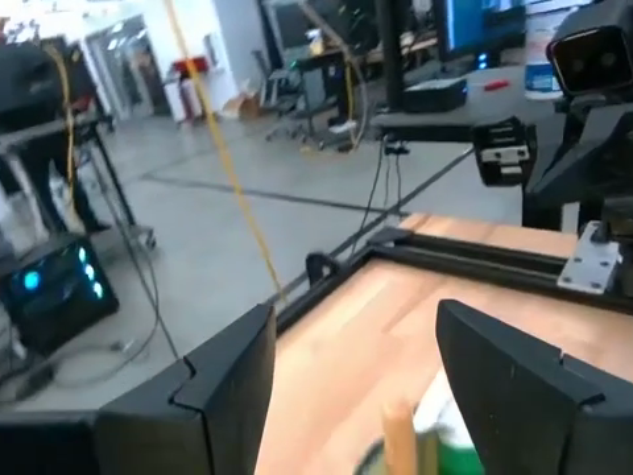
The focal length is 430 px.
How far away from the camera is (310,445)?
0.416 m

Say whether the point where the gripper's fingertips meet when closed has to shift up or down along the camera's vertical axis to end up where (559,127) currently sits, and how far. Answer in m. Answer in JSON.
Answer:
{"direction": "up", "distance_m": 0.094}

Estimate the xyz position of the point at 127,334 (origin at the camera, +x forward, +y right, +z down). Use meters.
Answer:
(2.180, -0.976, 0.501)

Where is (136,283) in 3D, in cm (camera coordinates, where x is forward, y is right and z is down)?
(268.7, -114.1, 28.9)

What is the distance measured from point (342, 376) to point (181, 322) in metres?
1.897

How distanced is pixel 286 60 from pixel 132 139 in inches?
122.67

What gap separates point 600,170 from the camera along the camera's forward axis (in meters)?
0.266

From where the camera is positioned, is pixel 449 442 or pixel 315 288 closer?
pixel 449 442

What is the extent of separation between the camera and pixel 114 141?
6587 millimetres

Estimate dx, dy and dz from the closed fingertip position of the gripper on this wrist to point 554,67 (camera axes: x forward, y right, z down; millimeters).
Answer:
(190, 158, -139)

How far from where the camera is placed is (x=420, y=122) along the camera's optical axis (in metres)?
0.953

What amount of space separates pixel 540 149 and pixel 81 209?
3.546 m

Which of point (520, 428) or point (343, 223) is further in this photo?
point (343, 223)

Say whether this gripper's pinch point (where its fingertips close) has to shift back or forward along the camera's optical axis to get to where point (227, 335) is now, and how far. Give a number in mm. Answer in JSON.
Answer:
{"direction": "back", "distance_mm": 25}

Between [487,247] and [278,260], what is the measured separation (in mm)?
2150

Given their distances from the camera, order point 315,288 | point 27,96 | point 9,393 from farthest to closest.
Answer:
point 27,96 > point 9,393 > point 315,288

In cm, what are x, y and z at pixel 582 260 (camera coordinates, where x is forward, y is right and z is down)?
(56.5, 35.3, 3.1)

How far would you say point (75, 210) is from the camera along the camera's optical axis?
10.582ft

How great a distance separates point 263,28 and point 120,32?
2.049 meters

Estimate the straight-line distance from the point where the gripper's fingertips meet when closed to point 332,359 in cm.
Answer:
42.9

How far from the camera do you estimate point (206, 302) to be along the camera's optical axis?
235.5 cm

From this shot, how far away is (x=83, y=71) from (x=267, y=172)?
2103mm

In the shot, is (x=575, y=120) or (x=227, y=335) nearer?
(x=227, y=335)

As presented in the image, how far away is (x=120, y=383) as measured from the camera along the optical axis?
6.061ft

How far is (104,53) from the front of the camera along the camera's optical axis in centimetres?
596.5

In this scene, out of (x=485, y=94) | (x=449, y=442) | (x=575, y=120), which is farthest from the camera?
(x=485, y=94)

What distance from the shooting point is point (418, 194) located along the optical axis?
3237 millimetres
